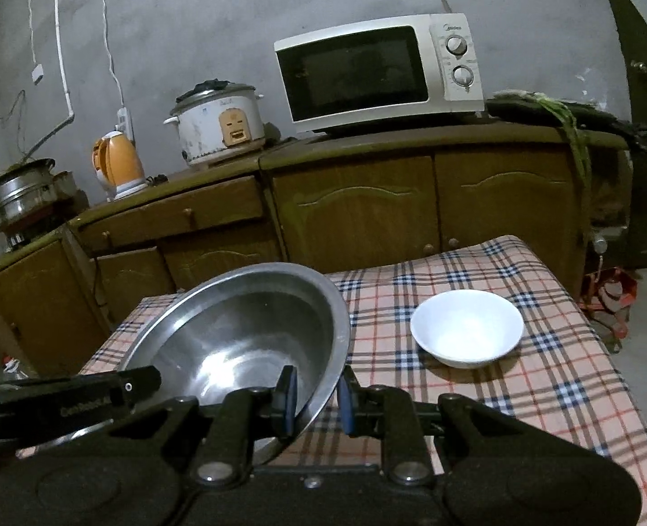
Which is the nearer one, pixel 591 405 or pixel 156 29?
pixel 591 405

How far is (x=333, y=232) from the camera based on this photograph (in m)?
0.771

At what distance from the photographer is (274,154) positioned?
2.418ft

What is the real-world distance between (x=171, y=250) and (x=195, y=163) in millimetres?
266

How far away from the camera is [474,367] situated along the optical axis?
1.154 feet

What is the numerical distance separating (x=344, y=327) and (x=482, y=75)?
115.8 centimetres

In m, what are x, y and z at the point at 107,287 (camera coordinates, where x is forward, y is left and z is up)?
(1.006, 0.755, -0.072)

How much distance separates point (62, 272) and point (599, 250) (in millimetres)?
1601

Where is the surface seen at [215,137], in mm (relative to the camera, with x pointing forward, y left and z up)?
(870, 299, 358)

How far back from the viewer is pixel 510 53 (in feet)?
2.831

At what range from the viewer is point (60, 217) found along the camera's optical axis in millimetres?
1046

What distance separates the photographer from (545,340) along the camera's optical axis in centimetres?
37.8

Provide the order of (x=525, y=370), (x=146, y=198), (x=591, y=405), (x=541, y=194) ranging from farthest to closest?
(x=146, y=198)
(x=541, y=194)
(x=525, y=370)
(x=591, y=405)

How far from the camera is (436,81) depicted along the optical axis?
63.8cm

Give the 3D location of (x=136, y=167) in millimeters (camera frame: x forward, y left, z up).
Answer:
(988, 630, 338)

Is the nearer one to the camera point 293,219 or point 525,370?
point 525,370

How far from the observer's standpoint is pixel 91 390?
0.117 meters

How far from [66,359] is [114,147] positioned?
0.815 metres

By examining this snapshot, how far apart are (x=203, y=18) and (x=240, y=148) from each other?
0.679 meters

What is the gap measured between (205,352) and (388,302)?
37.7 cm

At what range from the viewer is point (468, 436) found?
0.063m

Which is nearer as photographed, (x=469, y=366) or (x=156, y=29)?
(x=469, y=366)

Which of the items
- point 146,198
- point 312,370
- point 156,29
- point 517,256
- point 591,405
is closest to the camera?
point 312,370
